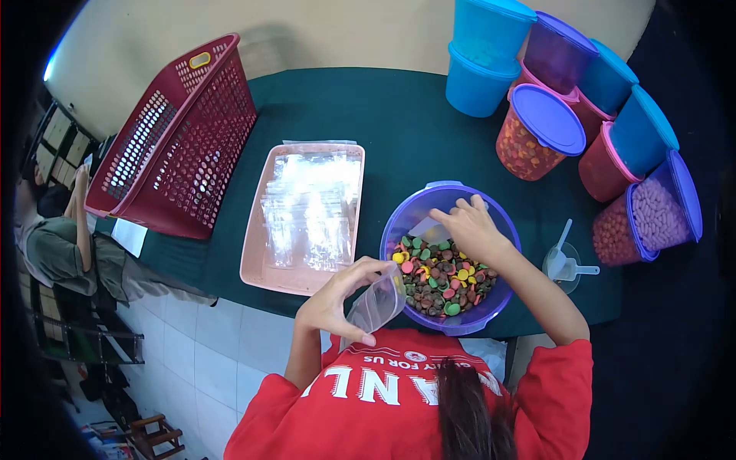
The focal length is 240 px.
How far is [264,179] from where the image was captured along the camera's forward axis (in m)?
0.47

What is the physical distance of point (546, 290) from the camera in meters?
0.24

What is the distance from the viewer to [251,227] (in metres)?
0.45

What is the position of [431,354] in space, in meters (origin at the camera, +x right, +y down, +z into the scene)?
(0.077, 0.177, 0.275)

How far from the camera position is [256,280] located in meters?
0.44

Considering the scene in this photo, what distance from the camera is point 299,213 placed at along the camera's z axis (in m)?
0.46

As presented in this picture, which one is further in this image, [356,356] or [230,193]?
[230,193]

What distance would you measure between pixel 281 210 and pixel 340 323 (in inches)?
11.92

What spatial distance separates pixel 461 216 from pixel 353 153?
299 millimetres

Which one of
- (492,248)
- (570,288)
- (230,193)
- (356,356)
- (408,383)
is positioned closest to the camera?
(408,383)

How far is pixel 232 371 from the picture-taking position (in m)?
1.07

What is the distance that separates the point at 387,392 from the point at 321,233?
340mm

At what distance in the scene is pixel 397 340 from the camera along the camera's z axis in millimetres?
311

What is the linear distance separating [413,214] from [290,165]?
29.3 centimetres

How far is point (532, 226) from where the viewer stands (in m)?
0.48

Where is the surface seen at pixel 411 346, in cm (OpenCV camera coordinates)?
(5.2, 17.4, 29.4)

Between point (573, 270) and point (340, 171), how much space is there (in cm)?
59.6

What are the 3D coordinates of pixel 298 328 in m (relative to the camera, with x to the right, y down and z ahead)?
(-0.097, 0.137, 0.271)

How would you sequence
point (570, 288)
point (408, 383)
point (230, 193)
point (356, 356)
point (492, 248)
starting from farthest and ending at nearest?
point (230, 193) > point (570, 288) > point (492, 248) > point (356, 356) > point (408, 383)

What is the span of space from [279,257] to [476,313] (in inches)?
15.91

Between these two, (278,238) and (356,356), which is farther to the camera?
(278,238)

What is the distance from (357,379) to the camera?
0.652 feet
